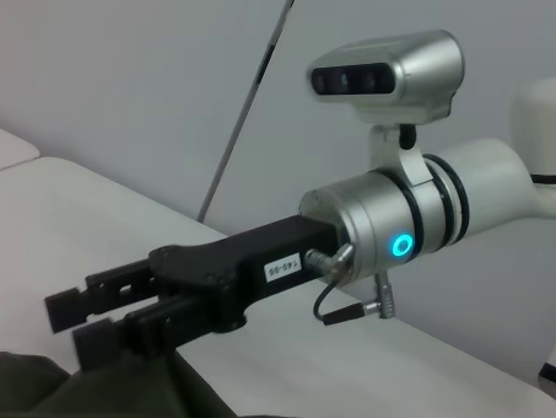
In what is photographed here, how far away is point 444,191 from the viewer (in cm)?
44.5

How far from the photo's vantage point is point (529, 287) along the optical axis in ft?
2.501

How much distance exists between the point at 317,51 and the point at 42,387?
1.416ft

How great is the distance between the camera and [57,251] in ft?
1.983

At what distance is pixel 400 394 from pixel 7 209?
364 millimetres

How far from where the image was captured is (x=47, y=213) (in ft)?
2.169

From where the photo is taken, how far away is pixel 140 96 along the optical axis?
0.776 metres

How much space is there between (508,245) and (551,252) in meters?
0.041

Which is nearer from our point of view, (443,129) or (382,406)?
(382,406)

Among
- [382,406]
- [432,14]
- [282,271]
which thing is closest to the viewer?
[282,271]

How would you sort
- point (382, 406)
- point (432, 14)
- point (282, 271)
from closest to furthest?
point (282, 271), point (382, 406), point (432, 14)

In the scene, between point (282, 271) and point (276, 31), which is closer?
point (282, 271)

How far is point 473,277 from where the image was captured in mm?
768

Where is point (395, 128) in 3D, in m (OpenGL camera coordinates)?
(0.068, 0.047, -0.434)

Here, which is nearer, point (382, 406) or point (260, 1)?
point (382, 406)

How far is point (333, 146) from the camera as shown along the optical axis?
75.4cm

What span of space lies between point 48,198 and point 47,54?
18.1 centimetres

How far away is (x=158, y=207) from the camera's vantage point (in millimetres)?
782

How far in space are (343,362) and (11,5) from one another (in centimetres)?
49.9

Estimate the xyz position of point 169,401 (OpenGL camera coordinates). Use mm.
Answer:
(-64, -114, -449)

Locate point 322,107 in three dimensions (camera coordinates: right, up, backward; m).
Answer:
(0.044, 0.101, -0.745)

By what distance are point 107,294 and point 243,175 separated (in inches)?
14.70

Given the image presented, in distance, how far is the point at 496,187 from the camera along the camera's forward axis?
18.10 inches
